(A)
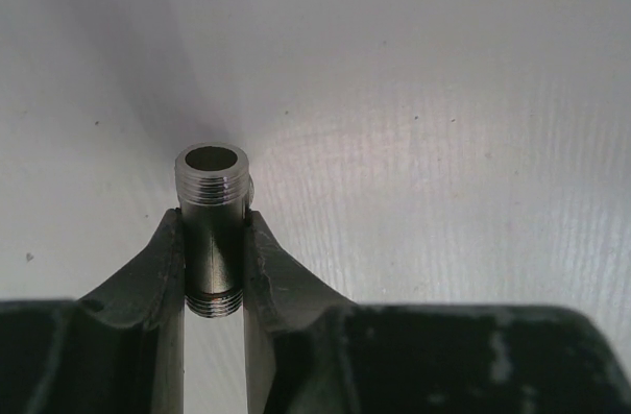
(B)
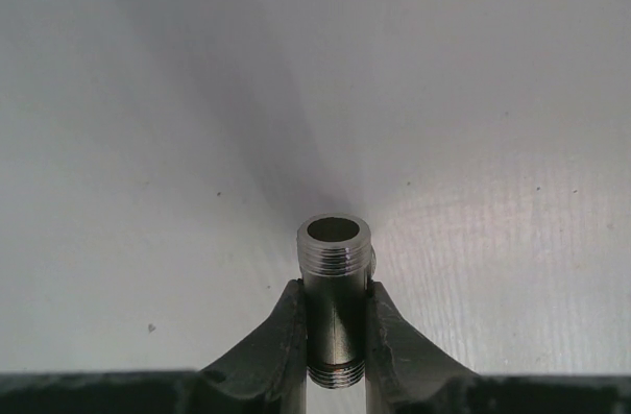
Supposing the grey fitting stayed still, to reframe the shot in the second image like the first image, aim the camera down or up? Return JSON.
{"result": "down"}
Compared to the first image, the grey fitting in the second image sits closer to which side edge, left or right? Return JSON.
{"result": "right"}
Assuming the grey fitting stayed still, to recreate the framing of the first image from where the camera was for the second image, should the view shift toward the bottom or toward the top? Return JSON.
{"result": "toward the bottom"}
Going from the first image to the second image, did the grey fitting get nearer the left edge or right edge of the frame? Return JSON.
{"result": "right edge"}
